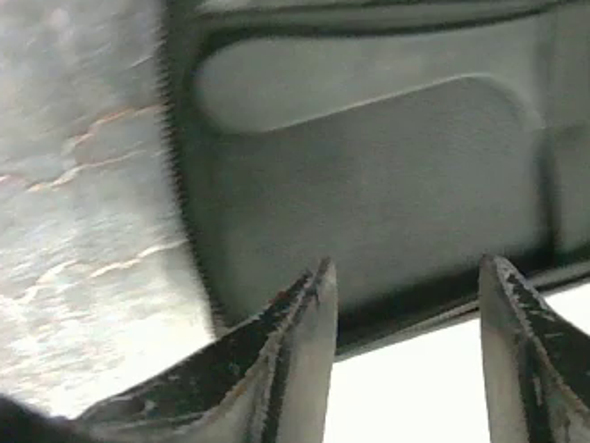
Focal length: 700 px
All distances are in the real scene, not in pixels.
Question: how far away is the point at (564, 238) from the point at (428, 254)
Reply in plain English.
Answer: ~4.9 centimeters

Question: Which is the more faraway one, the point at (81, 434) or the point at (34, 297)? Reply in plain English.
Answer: Probably the point at (34, 297).

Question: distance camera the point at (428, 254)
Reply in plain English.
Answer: The depth is 20.4 centimeters.

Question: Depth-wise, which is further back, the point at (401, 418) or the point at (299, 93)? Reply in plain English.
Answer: My answer is the point at (401, 418).

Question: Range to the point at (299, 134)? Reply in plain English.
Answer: 17.5 centimeters.

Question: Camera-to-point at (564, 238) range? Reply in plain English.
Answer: I'd estimate 21.7 centimeters.

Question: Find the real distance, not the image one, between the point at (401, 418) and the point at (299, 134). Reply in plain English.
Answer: About 11.7 centimeters, straight-line.

